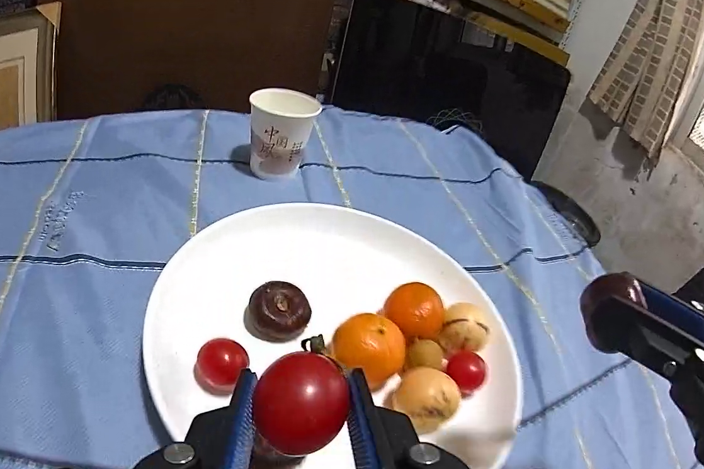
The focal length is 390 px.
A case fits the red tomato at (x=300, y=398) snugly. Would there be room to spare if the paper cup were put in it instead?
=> no
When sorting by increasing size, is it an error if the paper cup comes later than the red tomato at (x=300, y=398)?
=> no
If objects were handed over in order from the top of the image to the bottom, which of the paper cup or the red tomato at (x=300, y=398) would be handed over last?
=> the red tomato
